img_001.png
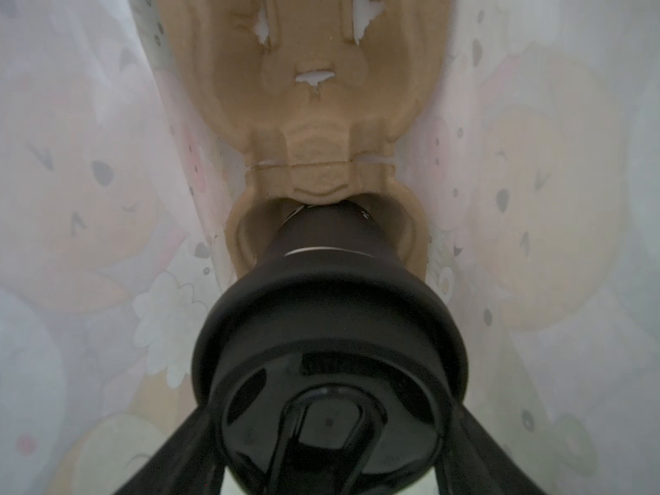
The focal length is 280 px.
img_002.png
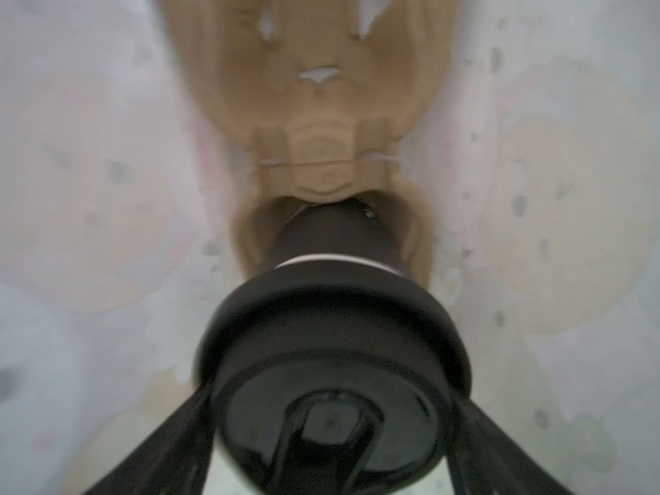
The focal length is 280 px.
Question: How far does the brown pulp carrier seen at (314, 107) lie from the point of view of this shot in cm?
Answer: 12.5

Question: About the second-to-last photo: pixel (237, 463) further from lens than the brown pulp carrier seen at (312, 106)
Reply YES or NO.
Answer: NO

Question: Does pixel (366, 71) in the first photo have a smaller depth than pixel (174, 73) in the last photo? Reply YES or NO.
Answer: YES

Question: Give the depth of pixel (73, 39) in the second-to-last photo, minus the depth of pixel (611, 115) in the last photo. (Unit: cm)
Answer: -2.8

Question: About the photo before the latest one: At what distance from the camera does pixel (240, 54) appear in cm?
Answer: 12.1

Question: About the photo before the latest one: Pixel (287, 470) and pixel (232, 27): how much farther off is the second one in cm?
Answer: 2.9

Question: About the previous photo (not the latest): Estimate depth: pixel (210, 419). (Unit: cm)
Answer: 7.8

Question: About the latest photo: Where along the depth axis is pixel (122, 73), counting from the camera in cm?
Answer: 14.9

